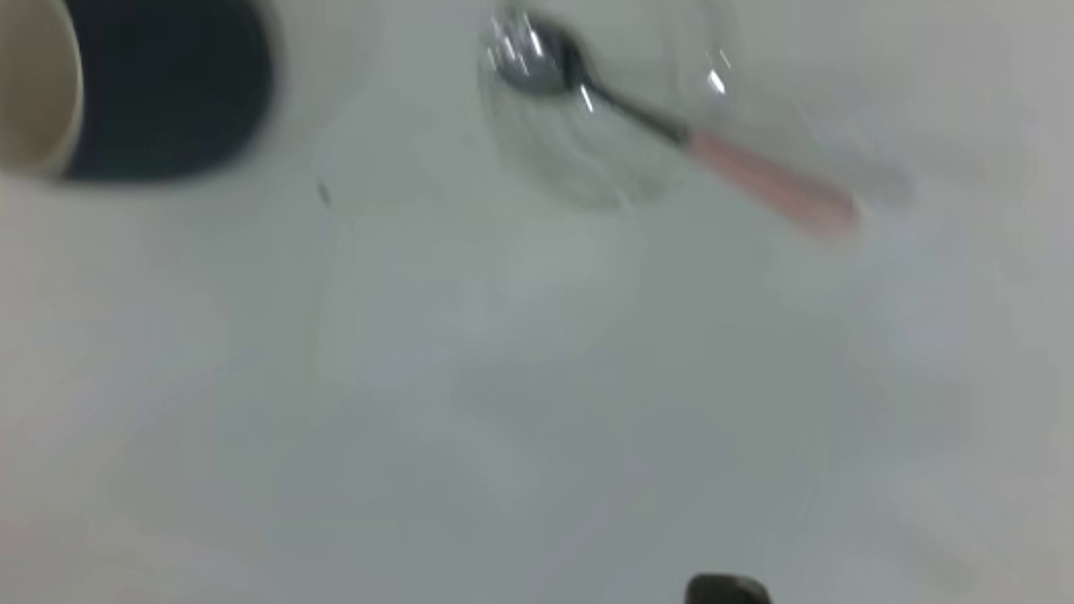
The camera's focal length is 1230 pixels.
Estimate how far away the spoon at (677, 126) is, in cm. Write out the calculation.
True span ≈ 13.8 cm
Edge pixels: (493, 34), (858, 217)
Span in pixels = √((858 - 493)² + (217 - 34)²) = 408 px
Distance = focal length × true span / span in pixels = 1230 × 13.8 / 408 = 41.6 cm
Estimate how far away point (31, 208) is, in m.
0.578
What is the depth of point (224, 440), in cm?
54.0
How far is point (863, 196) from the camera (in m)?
0.367
